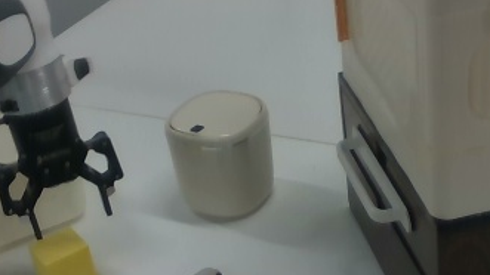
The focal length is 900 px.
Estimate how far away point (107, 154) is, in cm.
109.0
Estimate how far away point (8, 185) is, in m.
1.060
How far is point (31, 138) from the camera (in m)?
1.027
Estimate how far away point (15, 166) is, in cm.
106.3
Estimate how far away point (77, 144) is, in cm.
107.3
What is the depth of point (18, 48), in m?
0.926
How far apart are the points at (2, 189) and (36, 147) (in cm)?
7.3
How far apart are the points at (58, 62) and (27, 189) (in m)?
0.169
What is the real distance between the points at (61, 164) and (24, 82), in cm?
12.6
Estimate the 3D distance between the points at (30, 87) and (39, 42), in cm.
5.1
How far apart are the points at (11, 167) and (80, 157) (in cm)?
8.2
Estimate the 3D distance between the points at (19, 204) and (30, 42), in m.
0.226
